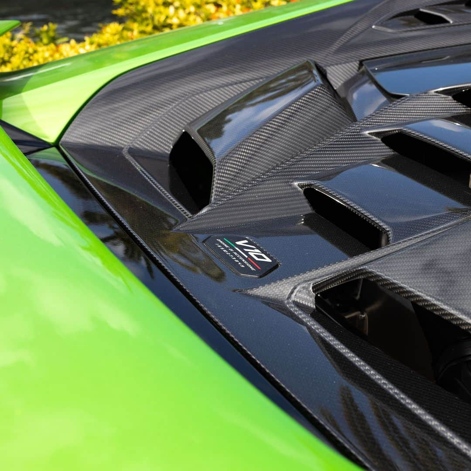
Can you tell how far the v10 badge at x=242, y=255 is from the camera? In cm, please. 92.7cm
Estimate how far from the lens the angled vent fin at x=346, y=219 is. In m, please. 0.972m
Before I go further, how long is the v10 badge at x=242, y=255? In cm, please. 7.4cm
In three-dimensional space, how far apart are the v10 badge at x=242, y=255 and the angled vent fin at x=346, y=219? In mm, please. 123mm
